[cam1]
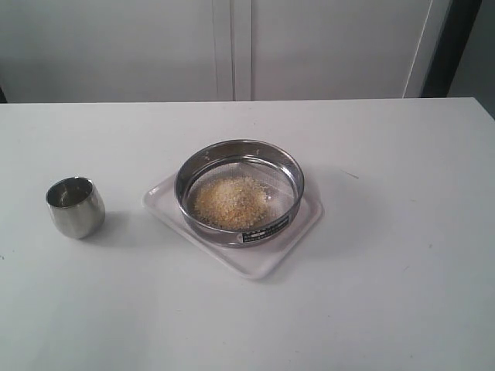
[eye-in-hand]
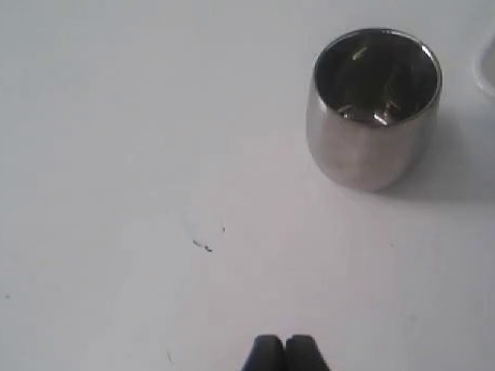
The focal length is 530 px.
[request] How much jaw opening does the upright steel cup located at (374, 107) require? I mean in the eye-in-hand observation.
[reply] About 0.067 metres.
